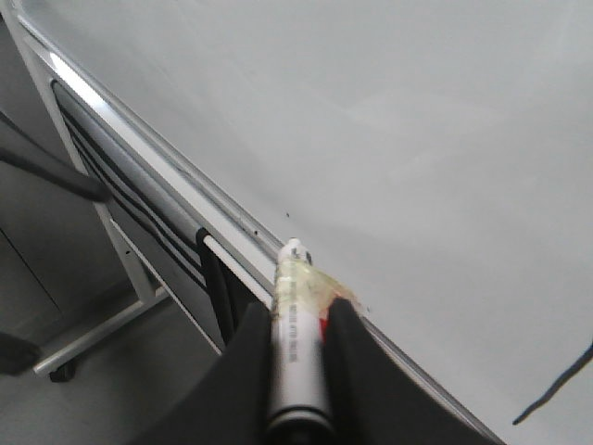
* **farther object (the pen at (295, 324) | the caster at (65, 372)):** The caster.
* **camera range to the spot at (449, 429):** 6.3 cm.
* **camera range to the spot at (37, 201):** 90.9 cm.
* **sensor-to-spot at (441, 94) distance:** 16.2 cm.
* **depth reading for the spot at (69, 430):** 111.3 cm.
